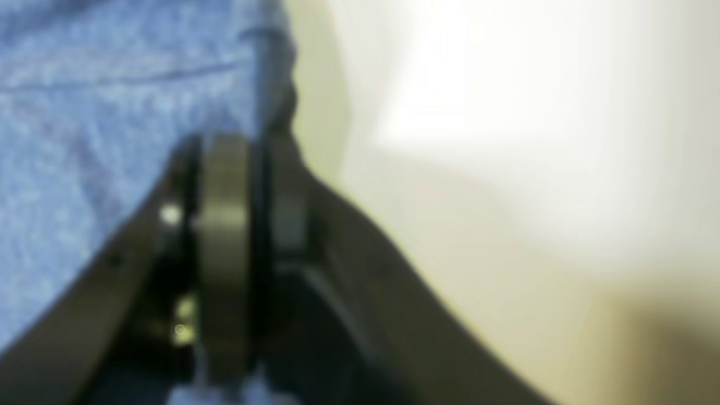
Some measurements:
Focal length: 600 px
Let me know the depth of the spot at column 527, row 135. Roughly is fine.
about 0.10 m
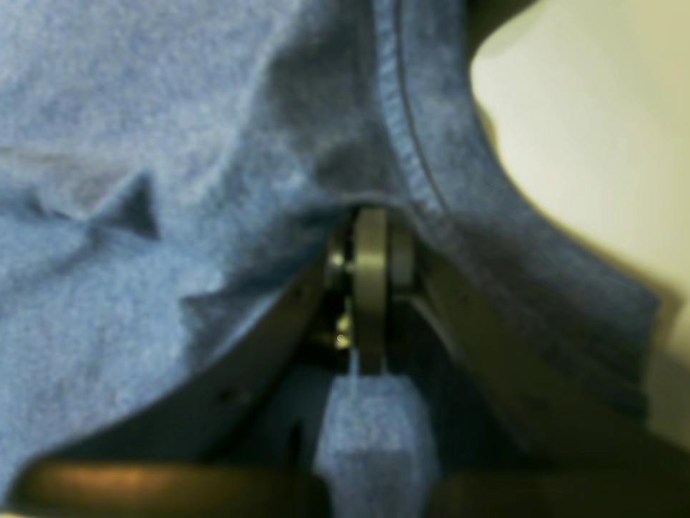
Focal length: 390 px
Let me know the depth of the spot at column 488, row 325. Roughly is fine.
about 0.07 m
